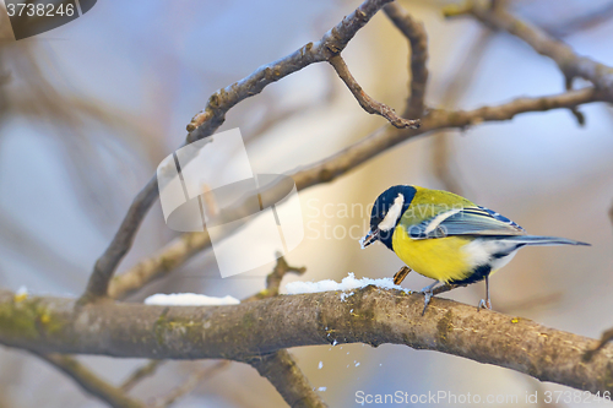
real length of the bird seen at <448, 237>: 4.7 inches
